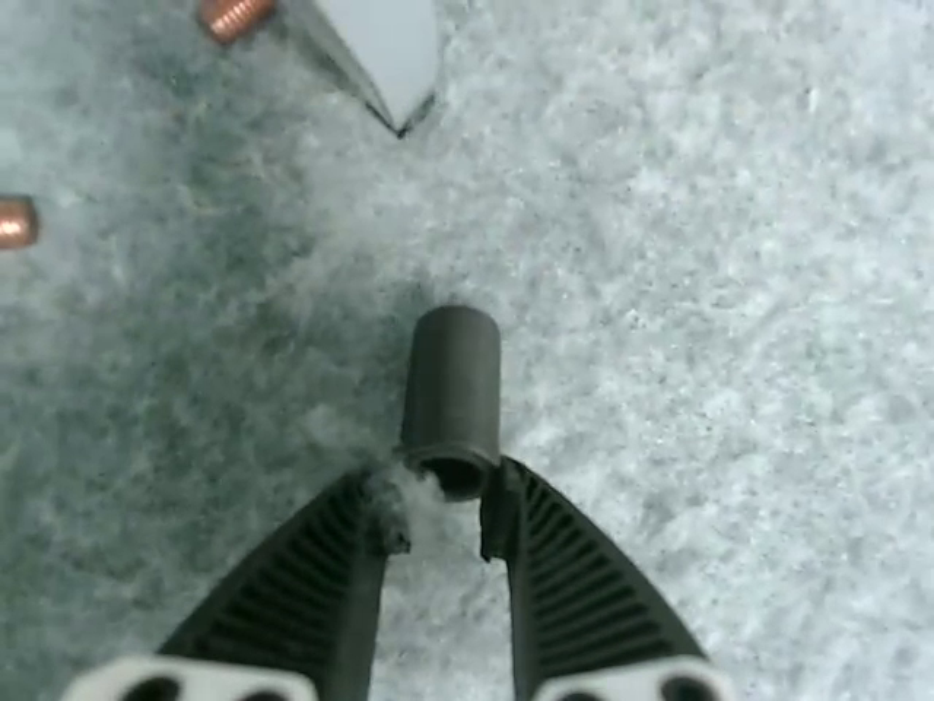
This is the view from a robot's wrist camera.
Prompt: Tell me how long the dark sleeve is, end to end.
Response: About 36 mm

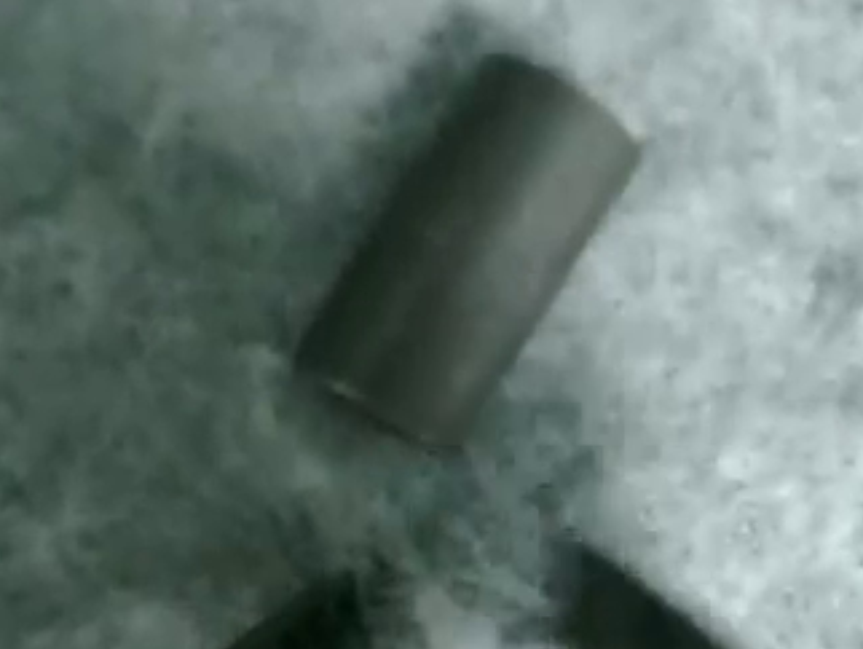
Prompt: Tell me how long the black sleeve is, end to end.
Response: About 35 mm

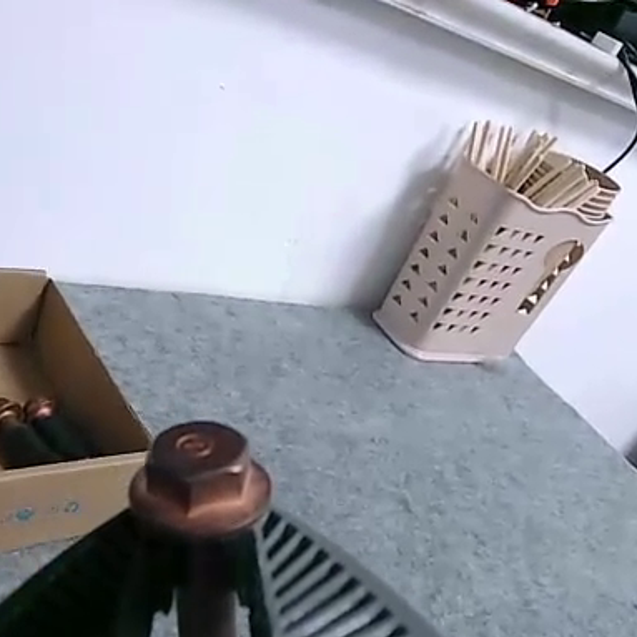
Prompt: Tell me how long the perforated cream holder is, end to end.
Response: About 193 mm

